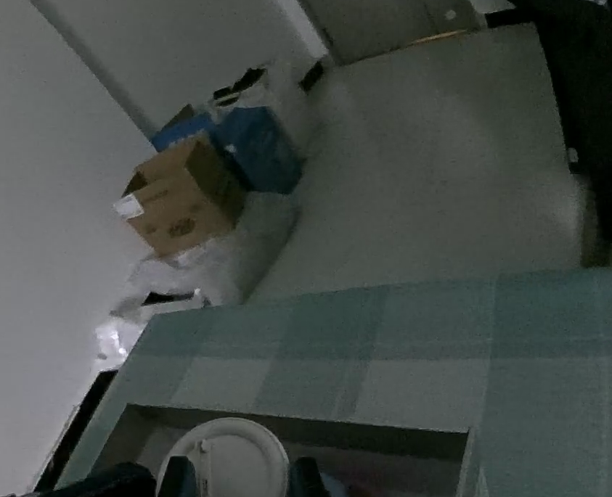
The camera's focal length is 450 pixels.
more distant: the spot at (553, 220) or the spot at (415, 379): spot at (553, 220)
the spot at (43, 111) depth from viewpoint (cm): 101.8
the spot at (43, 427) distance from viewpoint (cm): 89.1
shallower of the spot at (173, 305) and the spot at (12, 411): spot at (12, 411)
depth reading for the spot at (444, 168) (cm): 116.8
